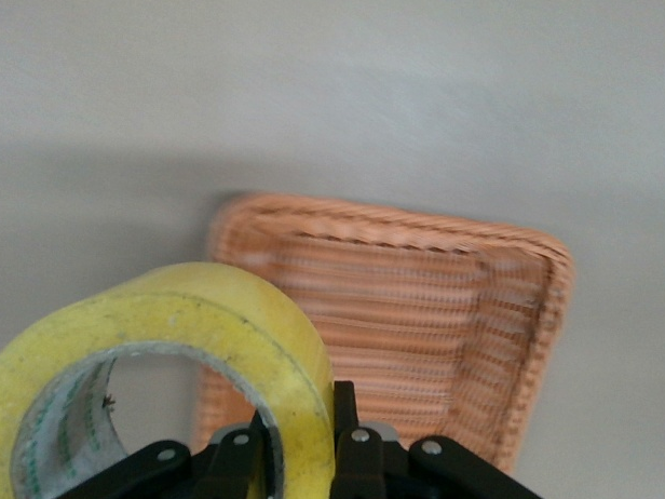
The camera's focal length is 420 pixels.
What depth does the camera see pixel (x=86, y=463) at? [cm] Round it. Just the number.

14

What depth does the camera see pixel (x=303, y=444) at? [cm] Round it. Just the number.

12

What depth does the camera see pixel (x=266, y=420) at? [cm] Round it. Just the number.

12

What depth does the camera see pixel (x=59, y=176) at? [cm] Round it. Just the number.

30

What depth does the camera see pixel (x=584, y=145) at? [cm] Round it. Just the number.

33

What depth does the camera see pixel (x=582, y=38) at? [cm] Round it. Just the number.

31

